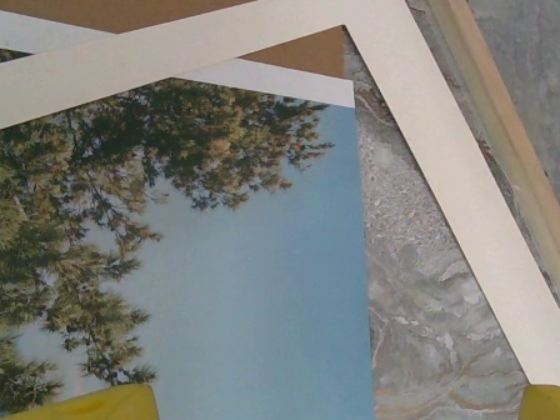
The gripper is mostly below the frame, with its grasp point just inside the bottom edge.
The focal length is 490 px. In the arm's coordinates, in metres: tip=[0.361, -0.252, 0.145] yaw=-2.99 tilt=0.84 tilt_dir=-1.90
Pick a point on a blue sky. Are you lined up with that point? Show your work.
Blue sky: at (254, 339)
Going straight down, the gripper lands at: (198, 388)
Gap right in the picture ≈ 0.023 m
Gap up in the picture ≈ 0.020 m
Picture right, in the arm's axes = (cos(yaw), sin(yaw)) = (cos(-2.99), sin(-2.99)) = (-0.989, -0.151)
Picture up, in the arm's axes = (-sin(yaw), cos(yaw)) = (0.151, -0.989)
Move = gap right × picture right + gap up × picture up = 0.023 × (-0.989, -0.151) + 0.020 × (0.151, -0.989) = (-0.020, -0.023) m
Goal = tip + move = (0.361, -0.252) + (-0.020, -0.023) = (0.341, -0.275) m
Distance to move = √((-0.020)² + (-0.023)²) = 0.030 m
Lined up (within 0.02 m)? 0.030 ≥ 0.02, so no
